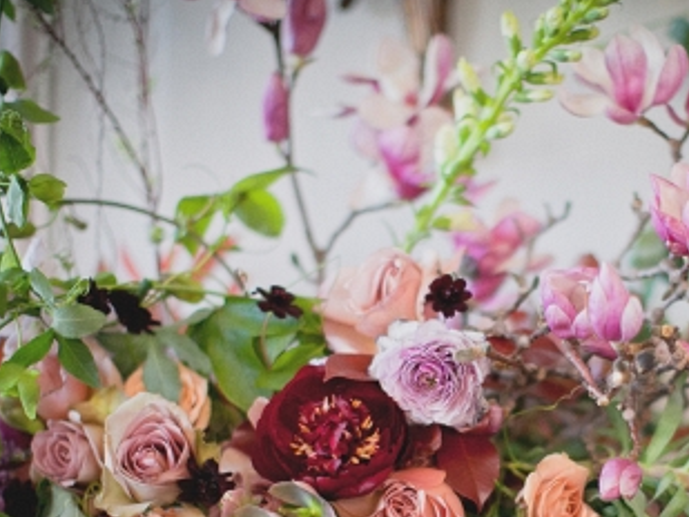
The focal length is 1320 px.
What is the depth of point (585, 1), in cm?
93.6
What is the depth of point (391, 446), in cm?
85.8
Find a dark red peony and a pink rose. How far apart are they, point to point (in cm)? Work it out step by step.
Dark red peony: pixel (328, 435), depth ≈ 84.3 cm
Pink rose: pixel (146, 453), depth ≈ 85.9 cm
Offset in the image plane ≈ 12.1 cm
Depth offset = 85.9 − 84.3 = 1.6 cm
Total distance = √(offset in the image plane² + depth offset²) = √(12.1² + 1.6²) = 12.2 cm
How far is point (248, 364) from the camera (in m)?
0.944
